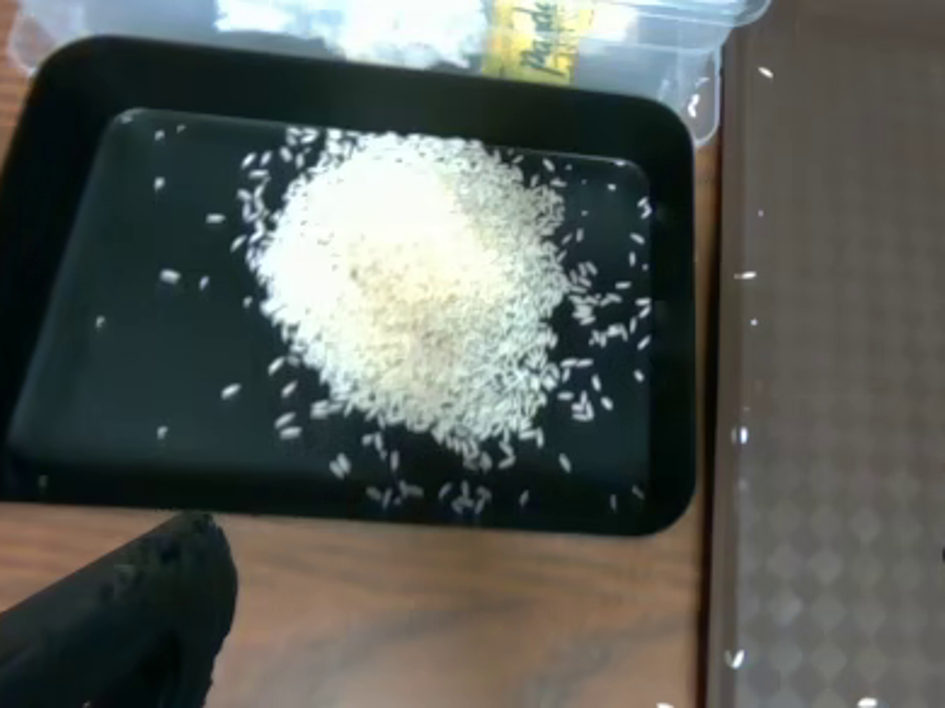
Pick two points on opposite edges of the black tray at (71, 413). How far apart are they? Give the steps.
Actual size ≈ 18.7 cm
Edges: (297, 513), (322, 63)
Apparent size = √((322 - 297)² + (513 - 63)²) = 451 px
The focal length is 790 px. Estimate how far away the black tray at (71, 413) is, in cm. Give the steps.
Depth = focal length · actual size / apparent size = 790 · 18.7 / 451 = 32.8 cm
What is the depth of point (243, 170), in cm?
35.2
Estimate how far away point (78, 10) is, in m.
0.321
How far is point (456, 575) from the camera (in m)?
0.307
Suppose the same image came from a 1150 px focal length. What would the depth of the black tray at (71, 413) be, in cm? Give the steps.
Depth = focal length · actual size / apparent size = 1150 · 18.7 / 451 = 47.7 cm
